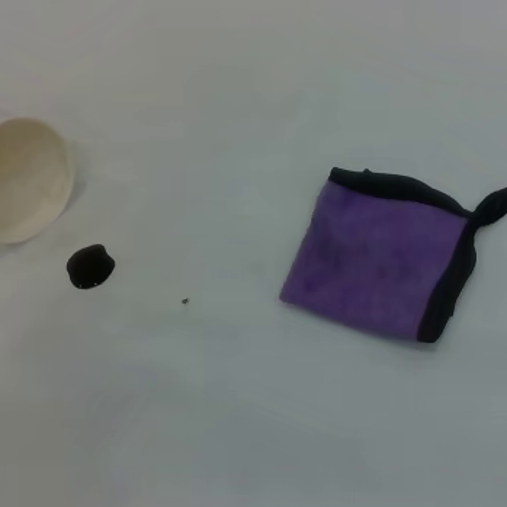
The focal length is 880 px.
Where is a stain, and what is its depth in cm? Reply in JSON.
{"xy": [89, 268], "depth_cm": 61.0}
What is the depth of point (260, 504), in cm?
51.1
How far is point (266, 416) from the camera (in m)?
0.541
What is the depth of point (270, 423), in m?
0.539
